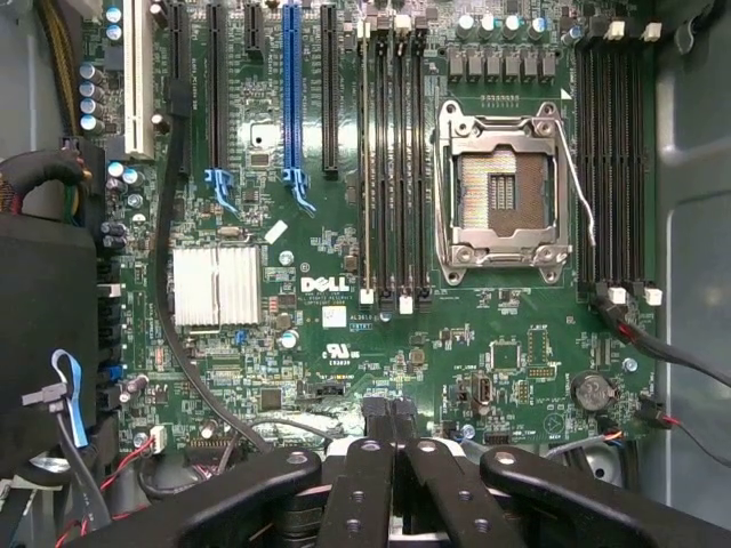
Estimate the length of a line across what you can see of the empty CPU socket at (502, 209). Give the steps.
True size ≈ 8.3 cm
Opposite edges: (501, 118), (503, 267)
Size in the image = √((503 − 501)² + (267 − 118)²) = 149 px
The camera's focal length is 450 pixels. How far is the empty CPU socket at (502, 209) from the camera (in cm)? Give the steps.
Depth = focal length × true size / size in the image = 450 × 8.3 / 149 = 25.1 cm
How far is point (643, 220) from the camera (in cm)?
25.3
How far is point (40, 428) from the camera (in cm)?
18.1
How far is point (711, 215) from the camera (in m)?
0.222
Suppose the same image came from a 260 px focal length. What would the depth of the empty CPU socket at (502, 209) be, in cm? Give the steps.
Depth = focal length × true size / size in the image = 260 × 8.3 / 149 = 14.5 cm
